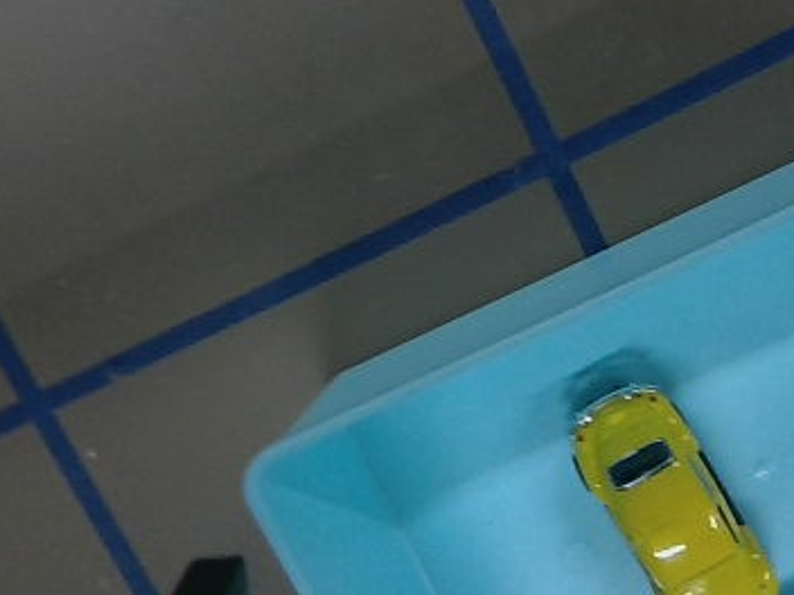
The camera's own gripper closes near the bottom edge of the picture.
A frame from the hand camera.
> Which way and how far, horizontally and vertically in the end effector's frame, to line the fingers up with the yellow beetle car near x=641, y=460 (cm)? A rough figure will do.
5 centimetres right / 7 centimetres down
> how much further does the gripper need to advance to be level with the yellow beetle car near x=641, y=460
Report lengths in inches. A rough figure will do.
around 9 inches
